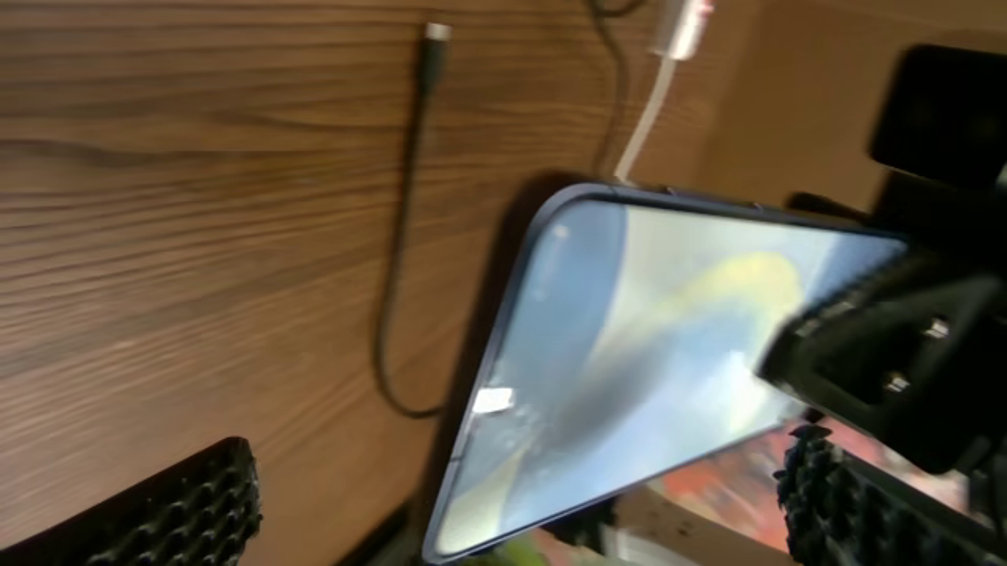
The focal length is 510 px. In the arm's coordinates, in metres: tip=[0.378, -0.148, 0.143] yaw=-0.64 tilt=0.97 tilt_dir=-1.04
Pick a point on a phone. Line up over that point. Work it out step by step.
Phone: pixel (609, 390)
Going straight down, the gripper lands at: (500, 464)
Offset right in the picture ≈ 0.023 m
Offset up in the picture ≈ 0.006 m
Picture right, in the arm's axes = (cos(yaw), sin(yaw)) = (cos(-0.64), sin(-0.64)) = (0.802, -0.597)
Picture up, in the arm's axes = (-sin(yaw), cos(yaw)) = (0.597, 0.802)
Move = offset right · picture right + offset up · picture up = 0.023 · (0.802, -0.597) + 0.006 · (0.597, 0.802) = (0.022, -0.009) m
New position = tip + move = (0.378, -0.148) + (0.022, -0.009) = (0.400, -0.157) m
Distance to move = √(0.022² + (-0.009)²) = 0.024 m
Already lined up (within 0.02 m)? 0.024 ≥ 0.02, so no
